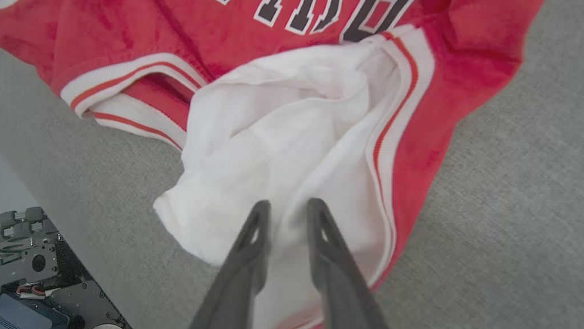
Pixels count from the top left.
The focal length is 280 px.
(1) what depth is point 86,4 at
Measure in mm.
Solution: Roughly 150mm from the viewpoint.
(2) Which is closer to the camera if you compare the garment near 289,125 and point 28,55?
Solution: Looks like the garment near 289,125.
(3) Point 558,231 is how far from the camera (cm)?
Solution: I'd say 12.3cm.
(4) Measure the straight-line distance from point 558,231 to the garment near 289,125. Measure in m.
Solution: Looks like 0.129m.
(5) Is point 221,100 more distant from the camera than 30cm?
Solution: No.
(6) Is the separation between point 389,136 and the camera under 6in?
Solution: Yes.
